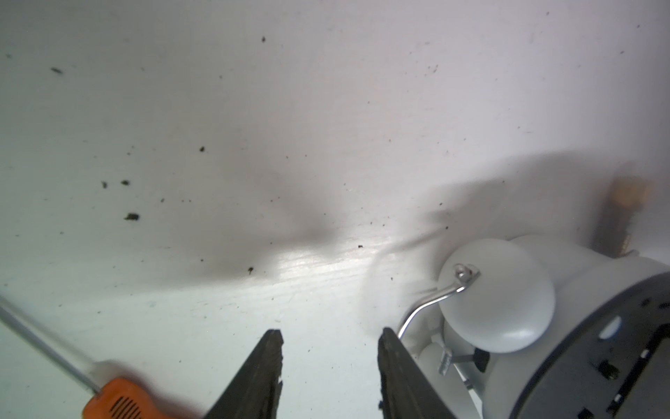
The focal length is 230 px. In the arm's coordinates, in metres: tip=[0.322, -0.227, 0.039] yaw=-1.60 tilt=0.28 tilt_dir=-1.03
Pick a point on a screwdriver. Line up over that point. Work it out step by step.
Screwdriver: at (119, 398)
Going straight down, the gripper lands at: (318, 291)
Offset right in the picture ≈ -0.093 m
Offset up in the picture ≈ -0.033 m
Picture right, in the arm's axes = (cos(yaw), sin(yaw)) = (cos(-1.60), sin(-1.60)) = (-0.029, -1.000)
Picture up, in the arm's axes = (-sin(yaw), cos(yaw)) = (1.000, -0.029)
Move = offset right × picture right + offset up × picture up = -0.093 × (-0.029, -1.000) + (-0.033) × (1.000, -0.029) = (-0.030, 0.094) m
Target = tip + move = (0.322, -0.227) + (-0.030, 0.094) = (0.292, -0.133) m
Distance to move = √((-0.030)² + 0.094²) = 0.099 m
Lined up before the move (within 0.02 m)? 0.099 ≥ 0.02, so no
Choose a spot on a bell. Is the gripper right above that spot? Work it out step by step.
Bell: at (496, 298)
Going straight down, the gripper lands at: (318, 291)
Offset right in the picture ≈ 0.074 m
Offset up in the picture ≈ 0.009 m (as if seen from straight overhead; perspective puts the point's pixel below the landing spot)
Picture right, in the arm's axes = (cos(yaw), sin(yaw)) = (cos(-1.60), sin(-1.60)) = (-0.029, -1.000)
Picture up, in the arm's axes = (-sin(yaw), cos(yaw)) = (1.000, -0.029)
Move = offset right × picture right + offset up × picture up = 0.074 × (-0.029, -1.000) + 0.009 × (1.000, -0.029) = (0.007, -0.074) m
Target = tip + move = (0.322, -0.227) + (0.007, -0.074) = (0.329, -0.301) m
Distance to move = √(0.007² + (-0.074)²) = 0.074 m
Lined up (within 0.02 m)? 0.074 ≥ 0.02, so no
